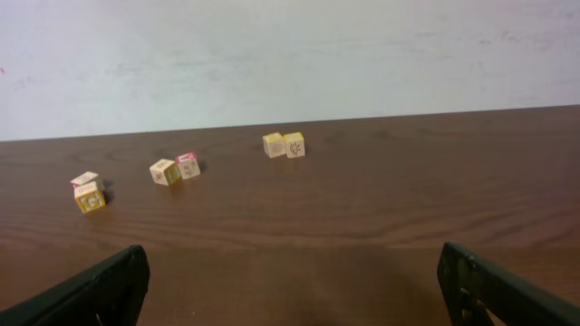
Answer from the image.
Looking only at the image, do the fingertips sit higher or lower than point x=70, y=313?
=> higher
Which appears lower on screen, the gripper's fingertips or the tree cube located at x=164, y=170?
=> the gripper's fingertips
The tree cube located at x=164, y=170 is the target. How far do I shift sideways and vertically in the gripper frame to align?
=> 18.7cm to the left / 12.4cm down
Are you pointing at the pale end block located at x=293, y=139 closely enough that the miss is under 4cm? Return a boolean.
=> false
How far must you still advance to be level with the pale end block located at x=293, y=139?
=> 37.9cm
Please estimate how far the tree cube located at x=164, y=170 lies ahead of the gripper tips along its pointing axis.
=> 32.3cm
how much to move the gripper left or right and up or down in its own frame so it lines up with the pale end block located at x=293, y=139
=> 0.7cm to the right / 9.4cm down
